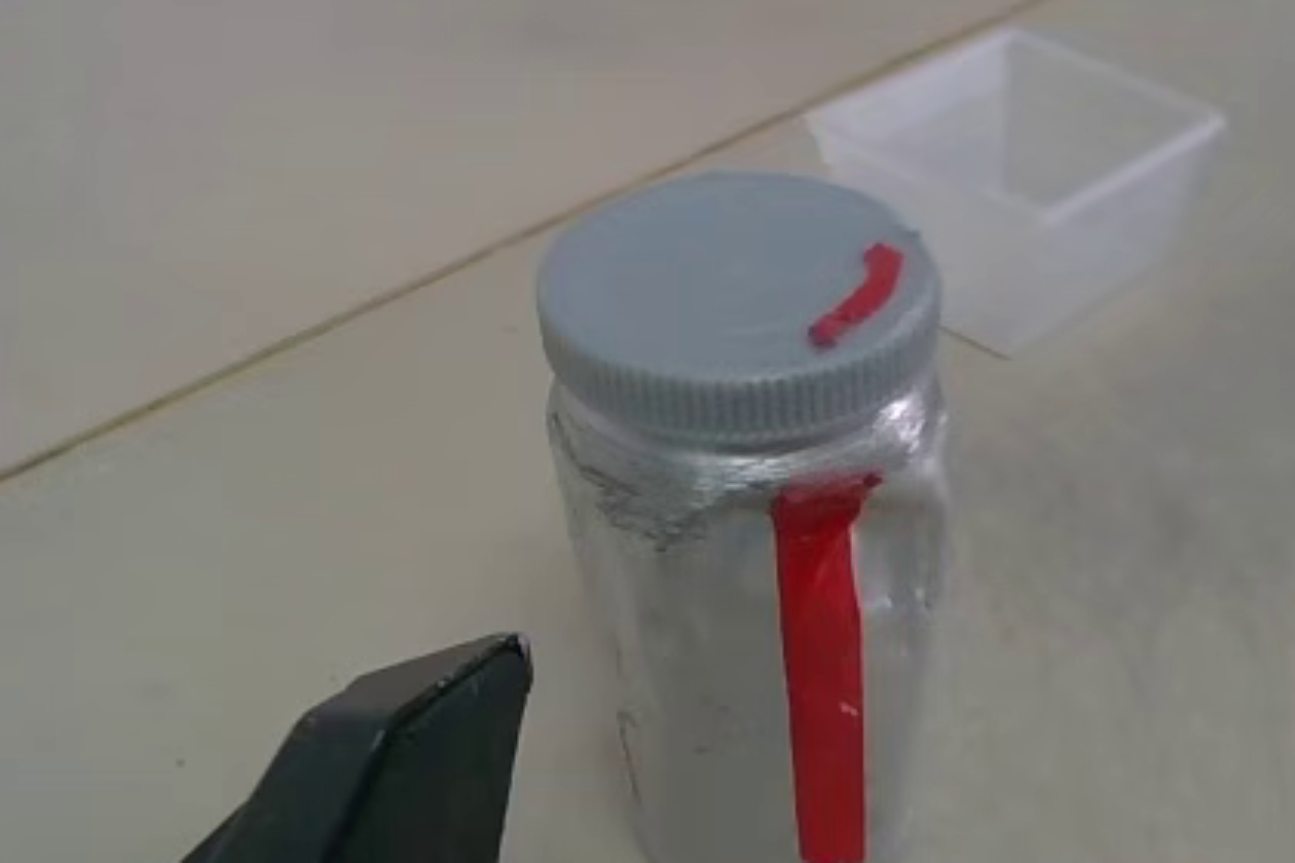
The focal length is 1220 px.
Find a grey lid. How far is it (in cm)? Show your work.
Pixel: (686, 291)
Opposite edges: (538, 308), (938, 308)
Apparent size = 938 - 538 = 400 px
Real size ≈ 4.4 cm
Depth = focal length · real size / apparent size = 1220 · 4.4 / 400 = 13.4 cm
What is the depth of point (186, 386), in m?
0.287
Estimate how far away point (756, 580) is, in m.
0.141
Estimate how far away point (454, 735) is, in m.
0.084
